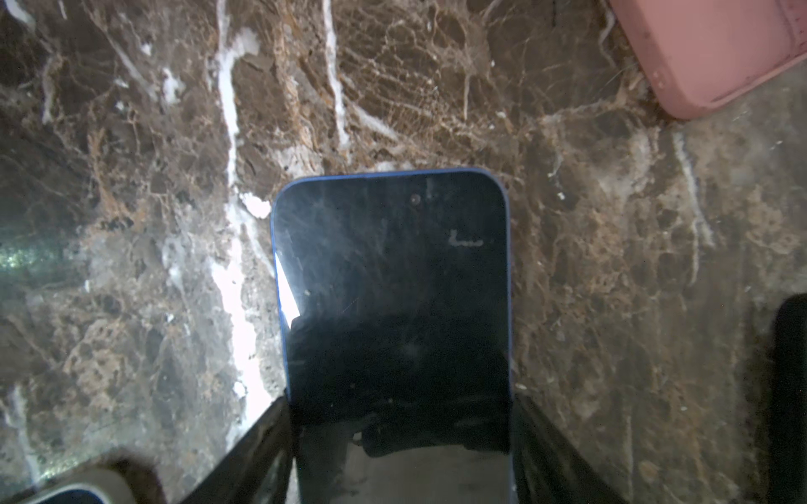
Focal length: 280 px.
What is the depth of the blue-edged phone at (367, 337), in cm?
8.5
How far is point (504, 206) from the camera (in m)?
0.083
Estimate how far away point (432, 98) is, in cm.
11.5
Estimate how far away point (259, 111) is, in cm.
11.0
